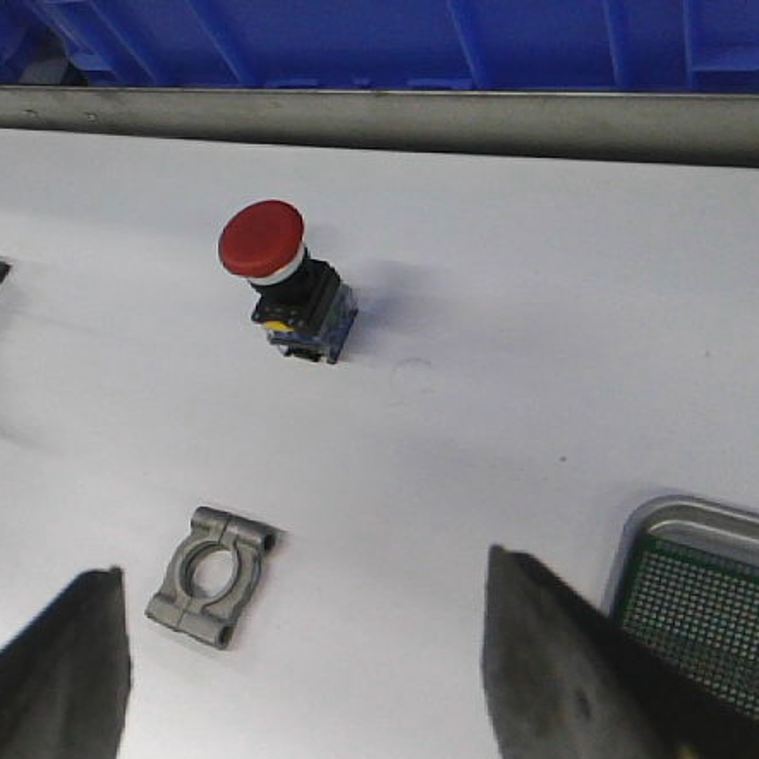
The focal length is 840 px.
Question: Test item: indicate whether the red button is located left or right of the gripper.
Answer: left

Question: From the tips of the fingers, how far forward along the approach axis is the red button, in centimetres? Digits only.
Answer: 24.8

